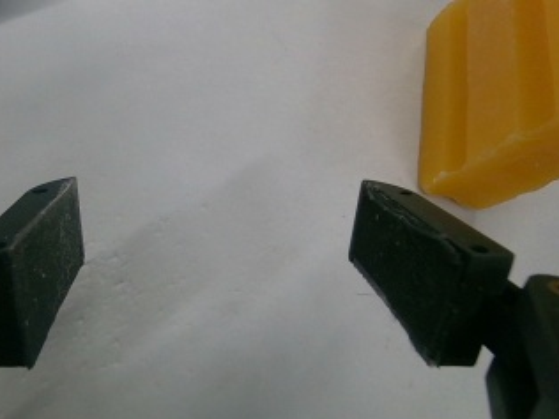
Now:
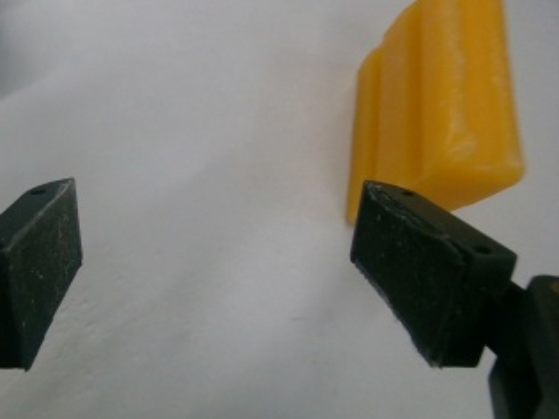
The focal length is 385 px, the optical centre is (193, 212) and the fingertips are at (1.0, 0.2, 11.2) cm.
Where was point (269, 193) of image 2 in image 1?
[332, 151]
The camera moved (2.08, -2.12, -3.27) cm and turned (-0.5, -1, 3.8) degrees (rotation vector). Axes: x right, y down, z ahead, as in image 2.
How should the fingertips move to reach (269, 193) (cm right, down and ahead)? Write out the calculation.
In image 1: (332, 151)
Lens distortion: small
With the camera's turn undone = (332, 151) rotated by (0.5, 1, -3.8) degrees = (335, 138)
Shift in x = 335 - 269 = 66 px
Pixels from centre = 335 - 193 = 142 px
Depth = (focal length * move right - pixels from centre * move ahead) / shift = (385 * 2.08 - 142 * (-3.27)) / 66 = (800.8 - (-464.34)) / 66 = 1265.14 / 66 = 19.2 cm
Right of the camera = (x - centre x) * depth / focal length = (269 - 193) * 19.2 / 385 = 3.8 cm
Down from the camera = (y - centre y) * depth / focal length = (193 - 212) * 19.2 / 385 = -0.9 cm
From the fingertips = (right, down, depth) - fingertips = (3.8, -0.9, 19.2) - (1.0, 0.2, 11.2) = (2.8, -1.1, 8.0) cm
If I closed now, would that point be between the fingertips? no
